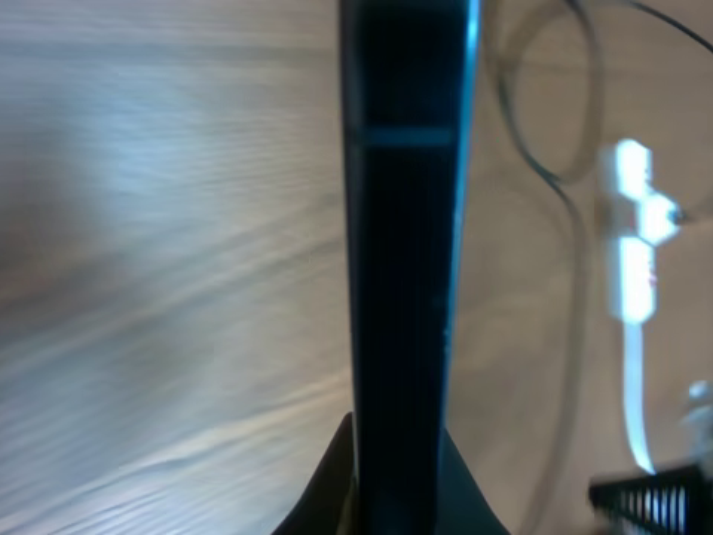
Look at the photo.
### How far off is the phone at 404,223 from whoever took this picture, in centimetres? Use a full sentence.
The range from the camera to the phone at 404,223 is 5 centimetres.

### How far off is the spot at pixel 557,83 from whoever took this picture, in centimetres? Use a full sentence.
The range from the camera to the spot at pixel 557,83 is 45 centimetres.

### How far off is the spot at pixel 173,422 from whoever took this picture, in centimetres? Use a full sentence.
The range from the camera to the spot at pixel 173,422 is 28 centimetres.

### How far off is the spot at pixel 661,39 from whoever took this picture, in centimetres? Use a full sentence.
The range from the camera to the spot at pixel 661,39 is 57 centimetres.

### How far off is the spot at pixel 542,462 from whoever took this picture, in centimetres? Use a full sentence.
The range from the camera to the spot at pixel 542,462 is 50 centimetres.

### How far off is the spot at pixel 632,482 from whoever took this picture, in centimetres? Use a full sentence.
The range from the camera to the spot at pixel 632,482 is 30 centimetres.

